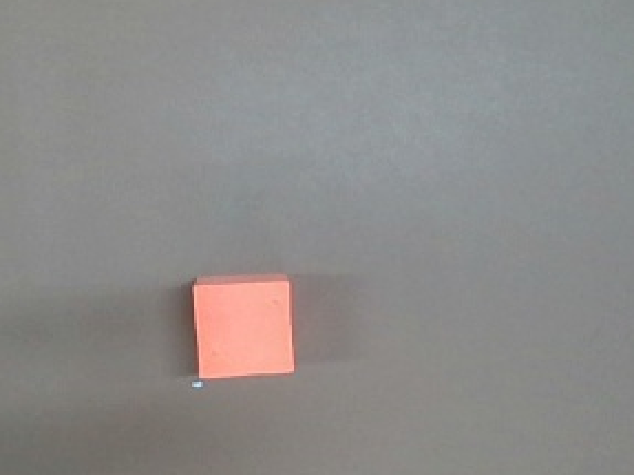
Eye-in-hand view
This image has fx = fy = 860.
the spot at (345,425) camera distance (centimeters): 62
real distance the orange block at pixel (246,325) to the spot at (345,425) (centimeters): 13
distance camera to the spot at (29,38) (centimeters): 59
